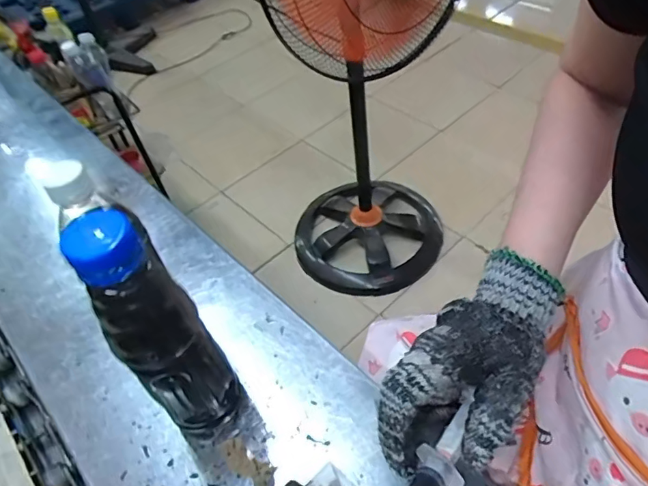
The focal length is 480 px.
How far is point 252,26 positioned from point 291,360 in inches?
92.70

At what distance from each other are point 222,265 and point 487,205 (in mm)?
1190

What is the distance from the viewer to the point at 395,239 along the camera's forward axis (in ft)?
4.66

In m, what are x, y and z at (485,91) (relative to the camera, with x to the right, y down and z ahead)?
(0.656, -0.617, 1.898)

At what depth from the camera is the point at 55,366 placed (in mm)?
492

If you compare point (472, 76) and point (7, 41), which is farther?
point (472, 76)

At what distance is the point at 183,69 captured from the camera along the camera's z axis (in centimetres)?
236.9

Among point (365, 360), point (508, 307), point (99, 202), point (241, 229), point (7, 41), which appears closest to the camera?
point (508, 307)

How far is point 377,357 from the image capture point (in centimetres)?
47.9

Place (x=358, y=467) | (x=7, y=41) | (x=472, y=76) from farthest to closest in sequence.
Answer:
(x=472, y=76), (x=7, y=41), (x=358, y=467)

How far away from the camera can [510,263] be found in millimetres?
333

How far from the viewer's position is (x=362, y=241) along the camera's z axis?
141.2 cm

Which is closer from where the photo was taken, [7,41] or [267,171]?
[7,41]

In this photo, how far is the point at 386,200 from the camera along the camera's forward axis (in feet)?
4.99

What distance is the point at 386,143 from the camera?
64.81 inches

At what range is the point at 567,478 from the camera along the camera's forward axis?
1.111 feet

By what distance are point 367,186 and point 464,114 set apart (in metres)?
0.56

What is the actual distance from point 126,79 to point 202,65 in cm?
35.9

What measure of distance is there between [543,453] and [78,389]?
0.42m

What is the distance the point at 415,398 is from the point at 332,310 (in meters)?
1.09

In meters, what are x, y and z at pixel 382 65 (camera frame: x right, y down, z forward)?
(0.112, -0.340, 0.906)

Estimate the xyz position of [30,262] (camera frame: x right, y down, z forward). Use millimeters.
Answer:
(-352, 23, 595)

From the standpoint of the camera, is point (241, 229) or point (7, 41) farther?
point (241, 229)
